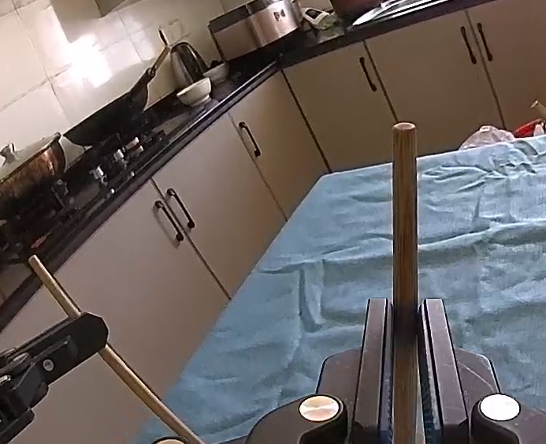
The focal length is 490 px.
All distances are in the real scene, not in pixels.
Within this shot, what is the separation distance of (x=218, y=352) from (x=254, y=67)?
4.783 feet

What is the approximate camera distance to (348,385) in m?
0.089

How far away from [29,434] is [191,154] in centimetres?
88.1

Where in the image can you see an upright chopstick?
(404, 210)

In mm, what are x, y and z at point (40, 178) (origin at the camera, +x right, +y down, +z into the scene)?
(-634, -101, 1194)

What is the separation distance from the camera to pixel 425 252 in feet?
1.598

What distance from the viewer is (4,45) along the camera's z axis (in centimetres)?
143.7

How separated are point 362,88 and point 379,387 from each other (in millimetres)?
1671

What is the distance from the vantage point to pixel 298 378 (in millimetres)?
431

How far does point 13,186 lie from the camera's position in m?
1.136

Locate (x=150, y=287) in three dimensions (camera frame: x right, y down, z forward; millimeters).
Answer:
(-322, 169, 1226)

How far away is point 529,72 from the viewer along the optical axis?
1.315 metres

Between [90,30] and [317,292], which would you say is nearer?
[317,292]

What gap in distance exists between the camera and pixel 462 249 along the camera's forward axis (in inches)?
18.21

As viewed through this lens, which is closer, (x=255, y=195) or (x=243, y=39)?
(x=255, y=195)

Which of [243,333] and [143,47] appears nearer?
[243,333]

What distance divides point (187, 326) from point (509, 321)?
1064mm

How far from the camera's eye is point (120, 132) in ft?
4.894
